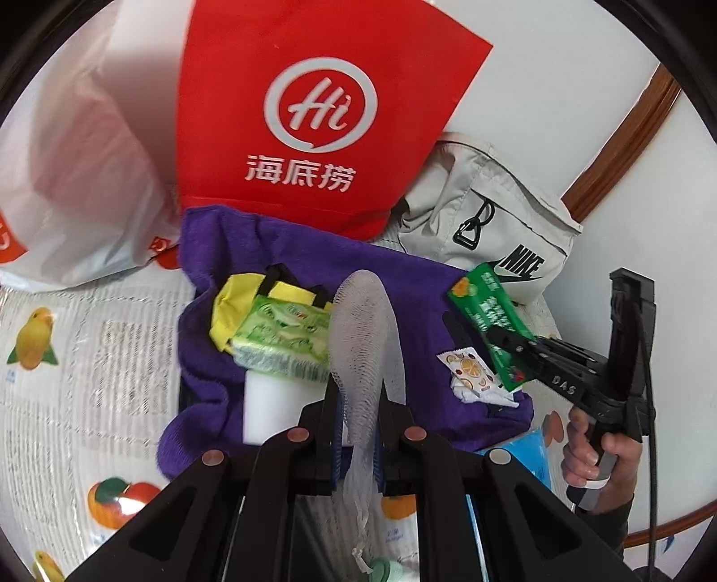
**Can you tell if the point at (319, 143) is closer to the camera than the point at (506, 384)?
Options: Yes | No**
Yes

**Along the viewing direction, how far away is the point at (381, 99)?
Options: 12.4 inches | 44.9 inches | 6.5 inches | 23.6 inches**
6.5 inches

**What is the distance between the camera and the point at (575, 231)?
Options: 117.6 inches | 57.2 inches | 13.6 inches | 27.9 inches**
13.6 inches

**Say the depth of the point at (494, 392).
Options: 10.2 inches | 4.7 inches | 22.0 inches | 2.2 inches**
10.2 inches

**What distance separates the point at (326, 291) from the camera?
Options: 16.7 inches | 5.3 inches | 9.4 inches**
9.4 inches

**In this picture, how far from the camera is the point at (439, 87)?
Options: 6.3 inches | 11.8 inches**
6.3 inches

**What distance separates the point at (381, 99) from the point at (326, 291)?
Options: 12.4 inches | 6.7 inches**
6.7 inches

